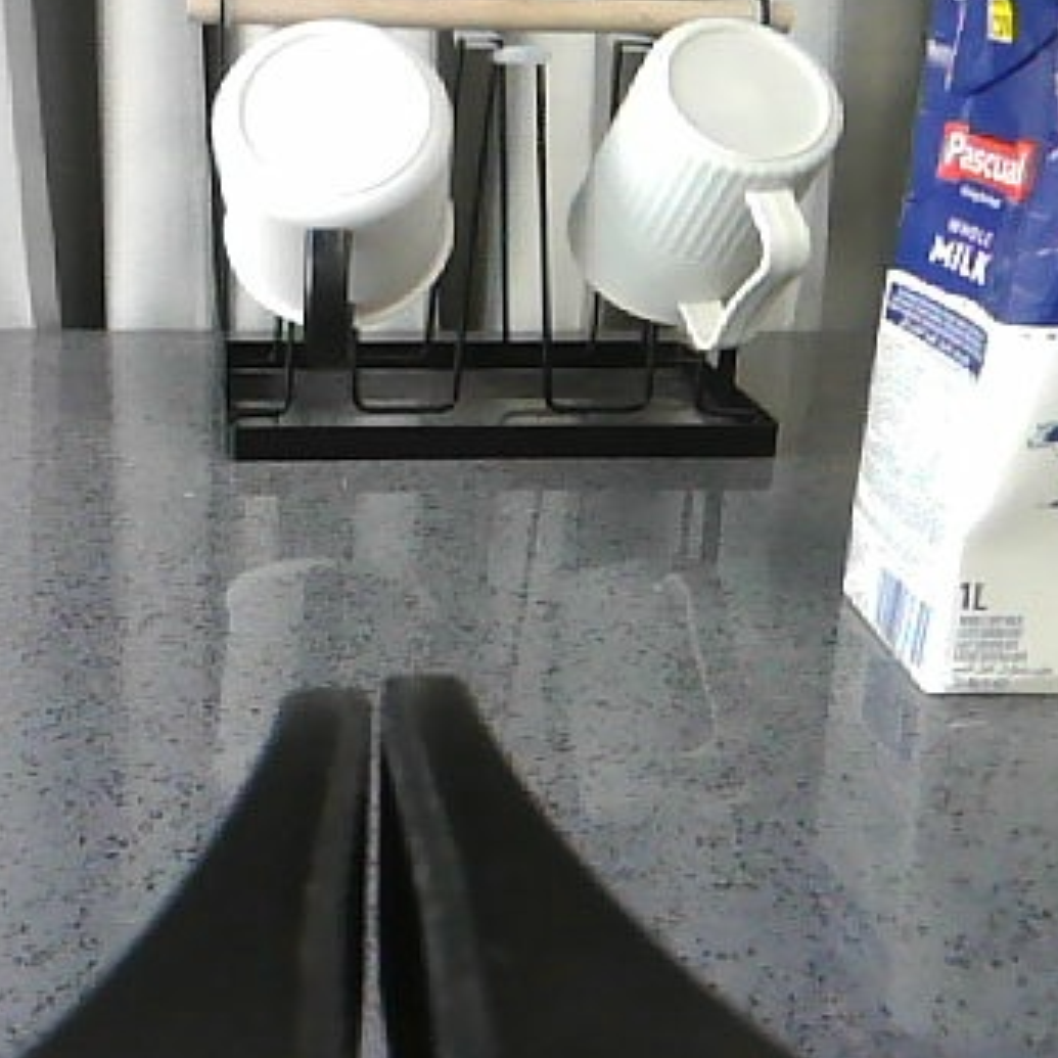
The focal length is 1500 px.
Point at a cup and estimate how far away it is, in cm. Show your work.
Location: (688, 228)
Edge pixels: (643, 316), (788, 42)
Apparent size = √((788 - 643)² + (316 - 42)²) = 310 px
Physical size ≈ 11.6 cm
Depth = focal length · physical size / apparent size = 1500 · 11.6 / 310 = 56.1 cm
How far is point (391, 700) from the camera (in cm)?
10.7
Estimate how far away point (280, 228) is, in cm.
54.2
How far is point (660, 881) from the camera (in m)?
0.336
